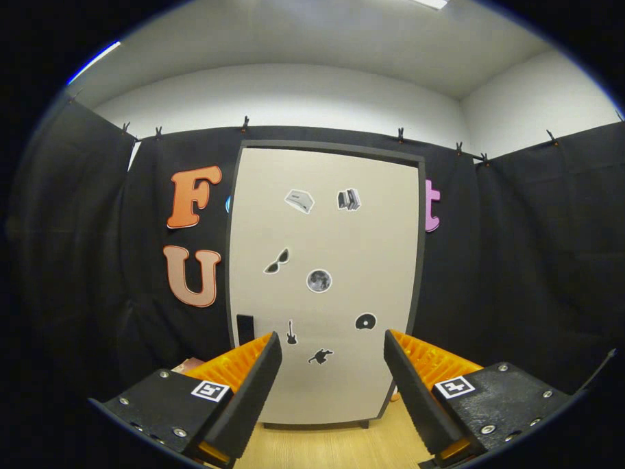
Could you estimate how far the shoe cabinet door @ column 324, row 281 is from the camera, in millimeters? 379 mm.
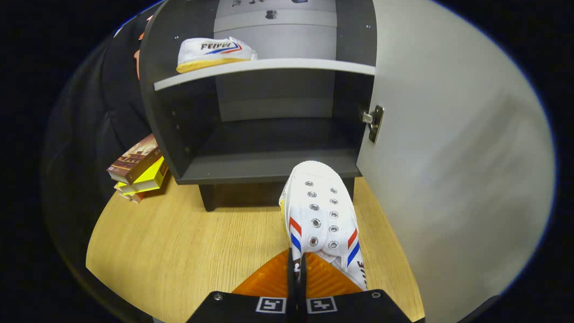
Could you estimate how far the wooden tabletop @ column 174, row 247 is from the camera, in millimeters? 257 mm.
